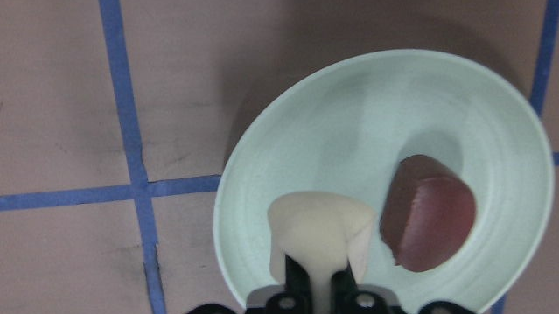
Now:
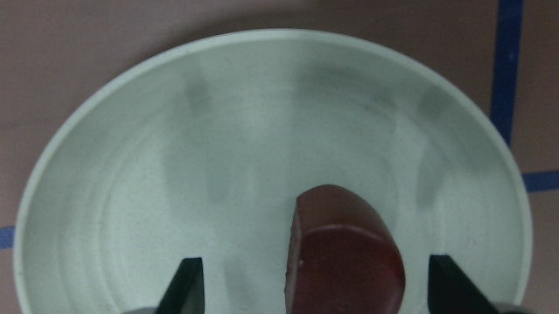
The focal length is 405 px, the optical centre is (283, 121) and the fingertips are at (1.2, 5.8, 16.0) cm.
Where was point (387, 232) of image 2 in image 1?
[465, 185]
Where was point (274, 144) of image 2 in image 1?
[384, 125]
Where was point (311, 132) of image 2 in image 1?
[410, 118]
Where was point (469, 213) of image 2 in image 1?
[509, 178]
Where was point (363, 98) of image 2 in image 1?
[448, 95]
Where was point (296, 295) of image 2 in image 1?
[406, 224]
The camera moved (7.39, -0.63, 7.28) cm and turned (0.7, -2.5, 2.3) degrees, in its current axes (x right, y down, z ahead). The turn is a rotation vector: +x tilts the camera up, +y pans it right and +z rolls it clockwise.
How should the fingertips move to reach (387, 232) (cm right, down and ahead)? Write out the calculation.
Match in image 1: (465, 185)
Lens distortion: small
With the camera's turn undone = (465, 185) rotated by (-0.7, 2.5, -2.3) degrees = (490, 184)
Shift in x = 490 - 387 = 103 px
Pixels from centre = 490 - 283 = 207 px
Depth = (focal length * move right - pixels from centre * move ahead) / shift = (405 * 7.39 - 207 * 7.28) / 103 = (2992.95 - 1506.96) / 103 = 1485.99 / 103 = 14.4 cm
Right of the camera = (x - centre x) * depth / focal length = (387 - 283) * 14.4 / 405 = 3.7 cm
Down from the camera = (y - centre y) * depth / focal length = (232 - 121) * 14.4 / 405 = 3.9 cm
From the fingertips = (right, down, depth) - fingertips = (3.7, 3.9, 14.4) - (1.2, 5.8, 16.0) = (2.5, -1.9, -1.6) cm
Is that point where the fingertips would close? no
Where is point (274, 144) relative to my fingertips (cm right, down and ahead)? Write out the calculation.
Match in image 1: (384, 125)
Lens distortion: small
With the camera's turn undone = (384, 125) rotated by (-0.7, 2.5, -2.3) degrees = (403, 126)
Shift in x = 403 - 274 = 129 px
Pixels from centre = 403 - 283 = 120 px
Depth = (focal length * move right - pixels from centre * move ahead) / shift = (405 * 7.39 - 120 * 7.28) / 129 = (2992.95 - 873.6) / 129 = 2119.35 / 129 = 16.4 cm
Right of the camera = (x - centre x) * depth / focal length = (274 - 283) * 16.4 / 405 = -0.4 cm
Down from the camera = (y - centre y) * depth / focal length = (144 - 121) * 16.4 / 405 = 0.9 cm
From the fingertips = (right, down, depth) - fingertips = (-0.4, 0.9, 16.4) - (1.2, 5.8, 16.0) = (-1.6, -4.9, 0.4) cm
Is that point where the fingertips would close? no
